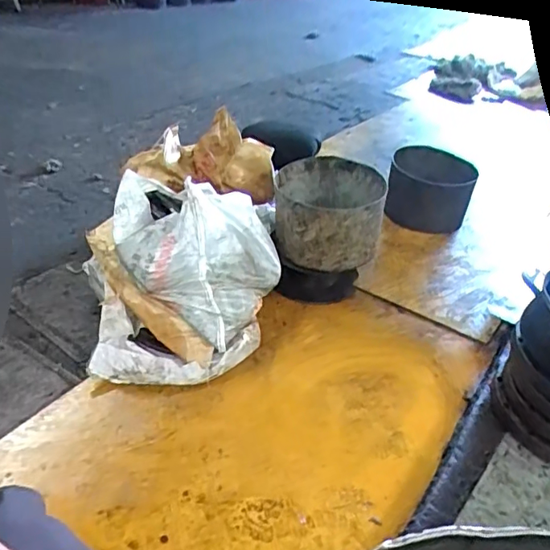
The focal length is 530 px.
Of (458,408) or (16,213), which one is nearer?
(458,408)

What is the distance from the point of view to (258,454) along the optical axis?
1015 mm

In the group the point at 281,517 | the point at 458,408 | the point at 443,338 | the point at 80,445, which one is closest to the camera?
the point at 281,517

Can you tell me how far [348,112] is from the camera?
7.836 feet

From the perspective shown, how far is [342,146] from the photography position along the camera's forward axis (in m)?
2.051

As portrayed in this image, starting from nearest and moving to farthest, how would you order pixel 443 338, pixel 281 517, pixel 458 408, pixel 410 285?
pixel 281 517, pixel 458 408, pixel 443 338, pixel 410 285

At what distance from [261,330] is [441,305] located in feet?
1.564

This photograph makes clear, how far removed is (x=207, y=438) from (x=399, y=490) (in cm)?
37.3

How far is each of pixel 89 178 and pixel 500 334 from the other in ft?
4.349

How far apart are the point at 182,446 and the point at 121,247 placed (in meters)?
0.441

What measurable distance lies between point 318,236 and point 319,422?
42.6 centimetres

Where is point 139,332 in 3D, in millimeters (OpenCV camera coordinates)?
(-303, 129, 1182)

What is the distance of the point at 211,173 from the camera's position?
139.1 cm

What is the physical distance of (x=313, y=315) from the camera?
4.410 ft

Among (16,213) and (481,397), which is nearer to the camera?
(481,397)

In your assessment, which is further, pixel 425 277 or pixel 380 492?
pixel 425 277

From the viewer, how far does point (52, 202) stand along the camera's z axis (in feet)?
5.570

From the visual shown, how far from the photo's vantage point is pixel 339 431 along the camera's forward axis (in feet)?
3.453

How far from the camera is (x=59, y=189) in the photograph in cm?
169.1

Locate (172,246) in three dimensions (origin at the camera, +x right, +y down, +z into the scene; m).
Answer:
(-0.229, -0.064, 1.179)

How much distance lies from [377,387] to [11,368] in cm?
79.3

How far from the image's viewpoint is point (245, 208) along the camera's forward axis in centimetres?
128.7

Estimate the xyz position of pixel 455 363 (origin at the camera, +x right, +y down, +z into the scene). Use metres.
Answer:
(0.417, 0.203, 1.219)
